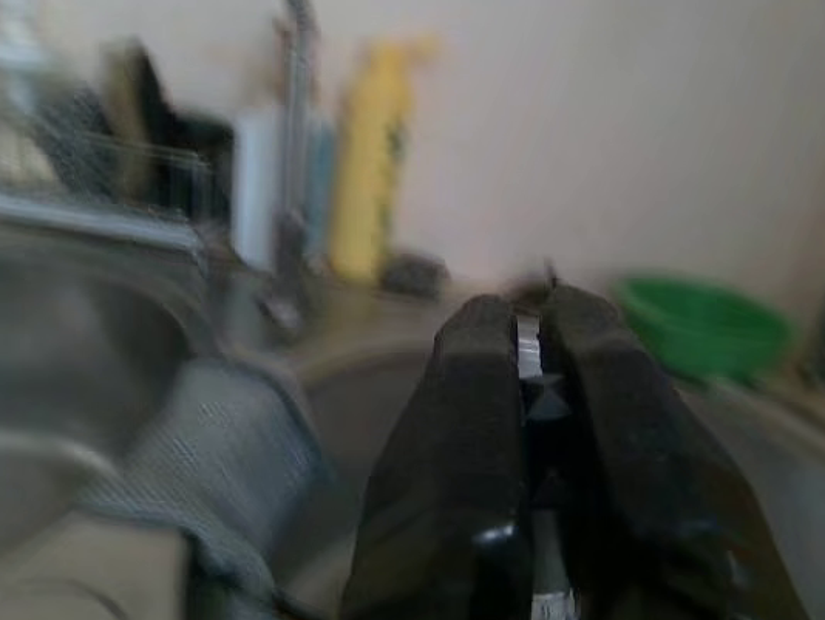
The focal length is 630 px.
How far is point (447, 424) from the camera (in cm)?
6.4
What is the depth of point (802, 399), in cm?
47.4
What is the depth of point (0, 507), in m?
0.443
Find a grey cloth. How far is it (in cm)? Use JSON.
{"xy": [227, 463], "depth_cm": 30.9}
